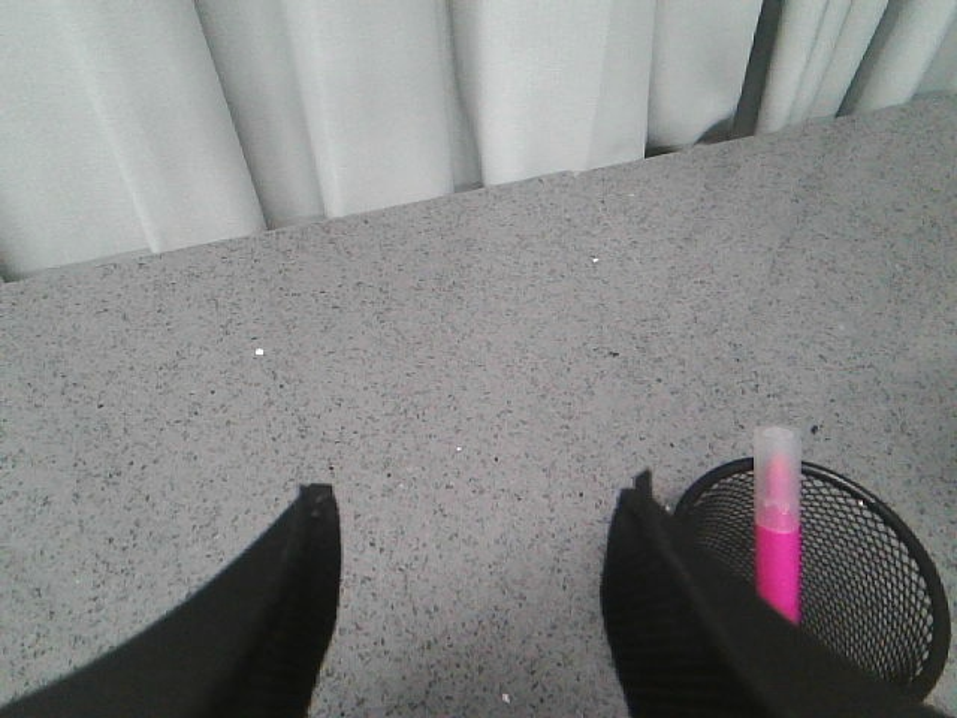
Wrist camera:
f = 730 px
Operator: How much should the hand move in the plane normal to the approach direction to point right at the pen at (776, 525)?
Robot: 8.8 centimeters to the right, 5.7 centimeters down
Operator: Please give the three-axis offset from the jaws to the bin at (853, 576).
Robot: 13.5 centimeters to the right, 10.3 centimeters down, 11.8 centimeters forward
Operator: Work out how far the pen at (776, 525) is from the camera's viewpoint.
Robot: 21.5 centimeters
